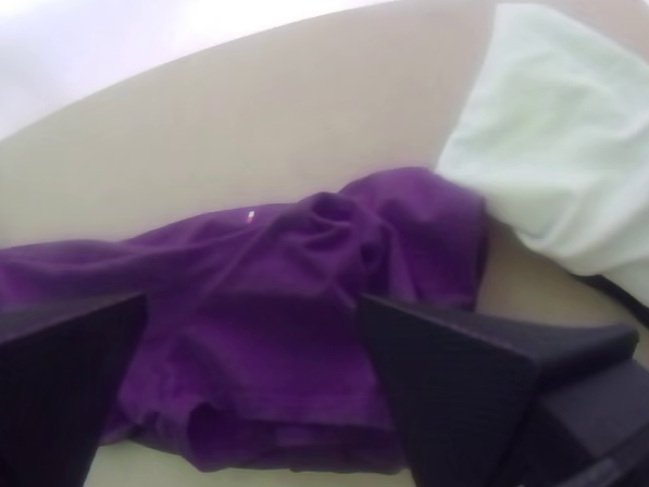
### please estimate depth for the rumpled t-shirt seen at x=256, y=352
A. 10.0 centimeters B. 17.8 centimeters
B.

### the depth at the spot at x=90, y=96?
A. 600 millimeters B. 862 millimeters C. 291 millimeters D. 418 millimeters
D.

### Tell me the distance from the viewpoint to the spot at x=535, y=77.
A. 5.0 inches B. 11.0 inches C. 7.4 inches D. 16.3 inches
C.

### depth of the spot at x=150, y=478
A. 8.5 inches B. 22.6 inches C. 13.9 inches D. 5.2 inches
A.

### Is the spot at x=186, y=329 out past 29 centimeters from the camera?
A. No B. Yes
A.

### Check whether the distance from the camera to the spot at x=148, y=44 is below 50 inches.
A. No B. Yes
B.

